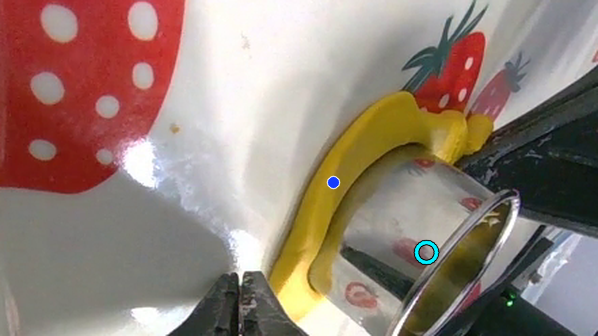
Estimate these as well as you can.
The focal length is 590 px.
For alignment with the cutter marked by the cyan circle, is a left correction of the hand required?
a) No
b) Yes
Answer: a)
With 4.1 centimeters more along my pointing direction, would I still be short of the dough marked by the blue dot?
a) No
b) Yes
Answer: a)
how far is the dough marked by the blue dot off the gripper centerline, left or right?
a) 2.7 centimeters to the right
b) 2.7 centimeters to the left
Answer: a)
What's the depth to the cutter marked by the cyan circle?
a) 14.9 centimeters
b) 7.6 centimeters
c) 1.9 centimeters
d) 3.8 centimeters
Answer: a)
